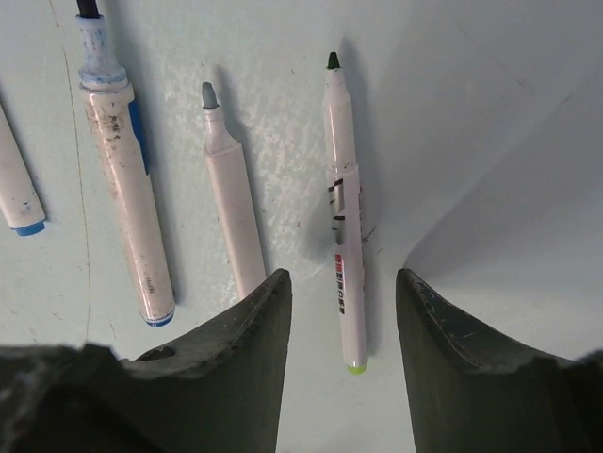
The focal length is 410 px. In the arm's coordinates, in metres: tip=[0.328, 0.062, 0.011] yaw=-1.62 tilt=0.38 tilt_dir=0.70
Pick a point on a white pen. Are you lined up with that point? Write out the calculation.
White pen: pixel (339, 136)
Going straight down, the gripper lands at: (342, 275)
Gap right in the picture ≈ 0.000 m
Gap up in the picture ≈ 0.055 m
Picture right, in the arm's axes = (cos(yaw), sin(yaw)) = (cos(-1.62), sin(-1.62)) = (-0.049, -0.999)
Picture up, in the arm's axes = (-sin(yaw), cos(yaw)) = (0.999, -0.049)
Move = gap right × picture right + gap up × picture up = 0.000 × (-0.049, -0.999) + 0.055 × (0.999, -0.049) = (0.055, -0.003) m
Target = tip + move = (0.328, 0.062) + (0.055, -0.003) = (0.383, 0.059) m
Length of the move = √(0.055² + (-0.003)²) = 0.055 m
Lined up (within 0.02 m)? 0.055 ≥ 0.02, so no
